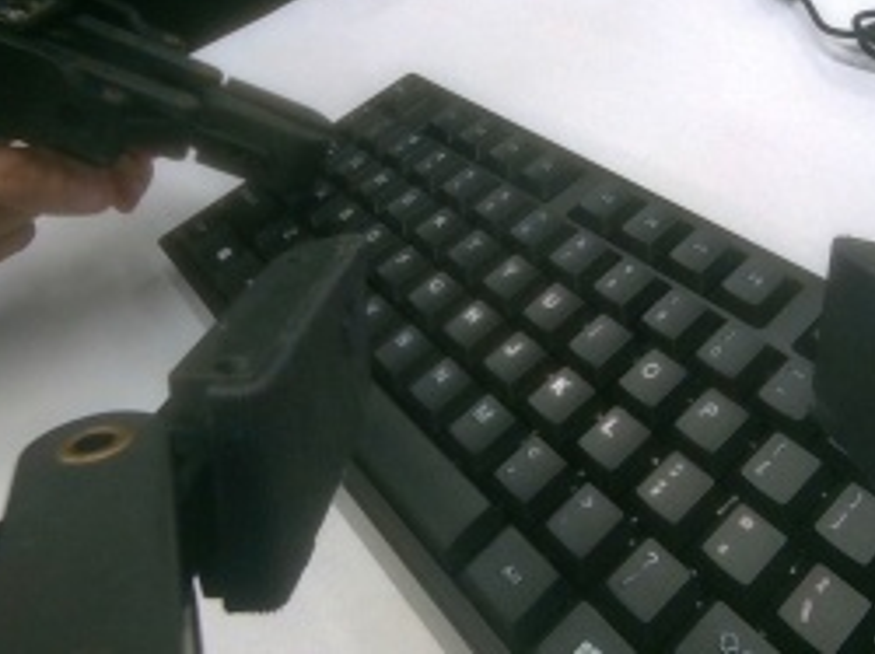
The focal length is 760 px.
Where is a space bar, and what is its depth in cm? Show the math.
Location: (418, 480)
Endpoints: (389, 502), (444, 453)
Apparent size = √((444 - 389)² + (502 - 453)²) = 74 px
True size ≈ 1.8 cm
Depth = focal length × true size / apparent size = 760 × 1.8 / 74 = 18.5 cm
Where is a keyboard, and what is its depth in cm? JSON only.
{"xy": [603, 487], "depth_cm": 17.8}
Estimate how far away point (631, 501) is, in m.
0.173
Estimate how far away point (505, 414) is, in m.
0.194
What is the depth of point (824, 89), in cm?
29.8
